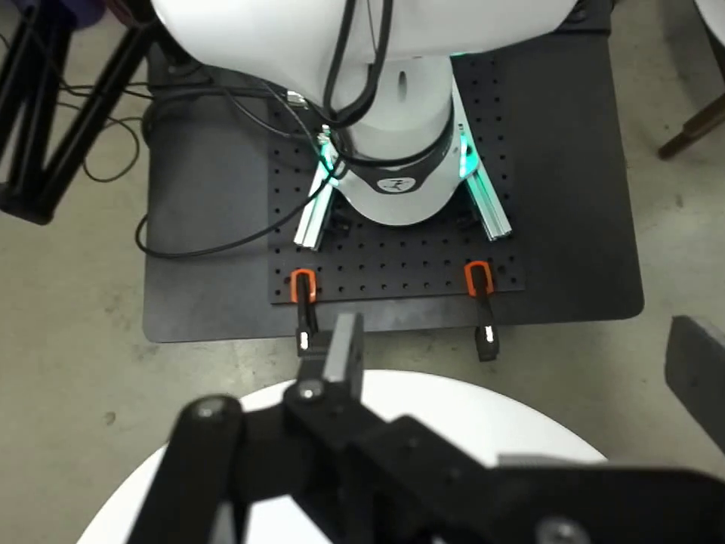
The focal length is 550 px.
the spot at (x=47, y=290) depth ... 5.5 feet
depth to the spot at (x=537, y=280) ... 2.2 feet
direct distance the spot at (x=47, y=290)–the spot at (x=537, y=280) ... 5.0 feet
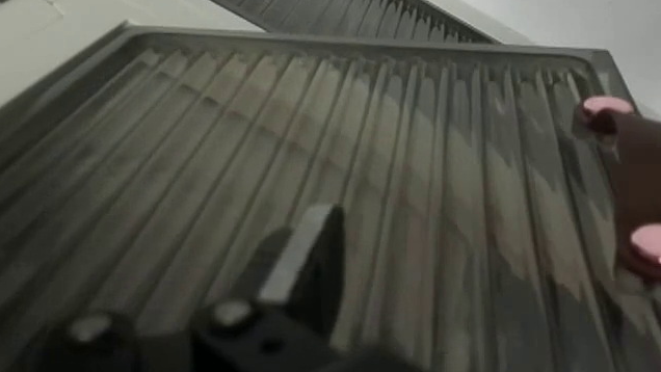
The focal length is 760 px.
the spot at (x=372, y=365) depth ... 0.3 feet
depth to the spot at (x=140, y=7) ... 1.2 feet
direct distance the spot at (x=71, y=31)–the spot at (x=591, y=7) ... 1.4 feet
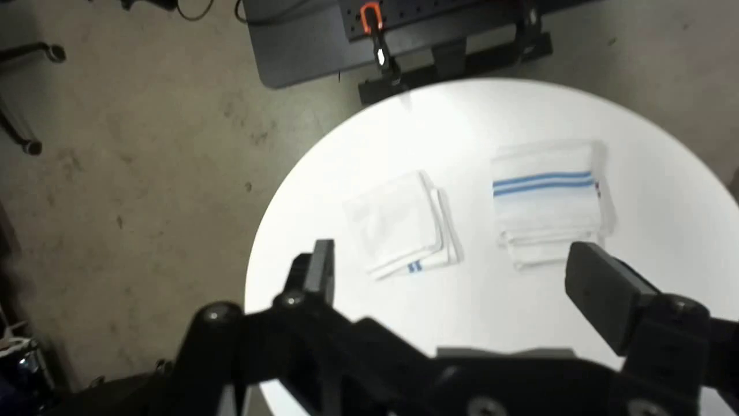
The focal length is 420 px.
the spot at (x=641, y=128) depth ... 2.2 feet
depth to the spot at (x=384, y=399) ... 0.3 feet
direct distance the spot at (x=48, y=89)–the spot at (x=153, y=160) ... 1.9 feet
